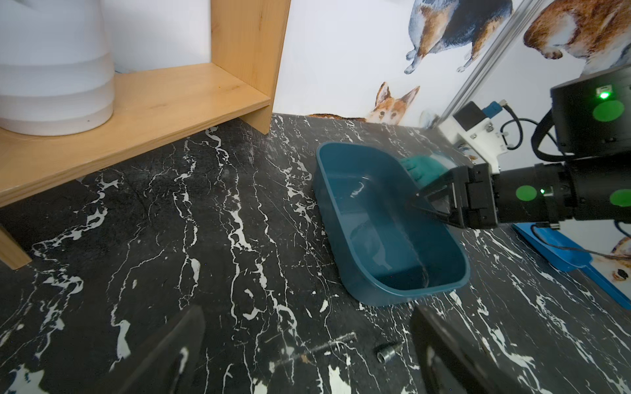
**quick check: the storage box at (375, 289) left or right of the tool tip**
right

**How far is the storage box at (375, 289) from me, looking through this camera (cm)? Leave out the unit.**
22.6

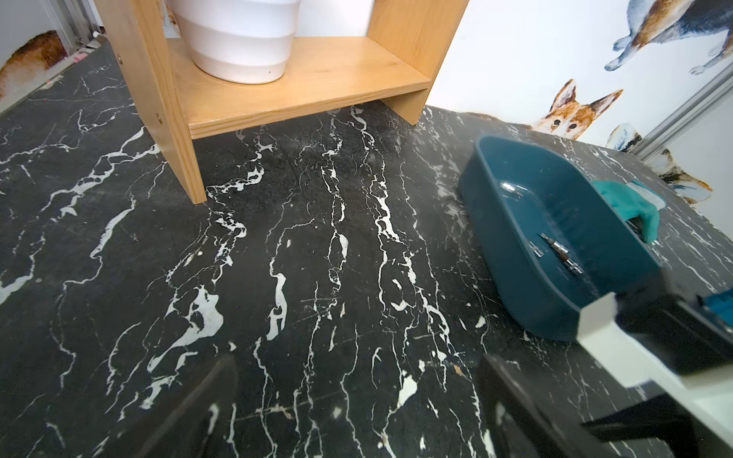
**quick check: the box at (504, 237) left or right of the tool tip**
right

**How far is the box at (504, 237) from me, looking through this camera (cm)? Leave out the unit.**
25.4

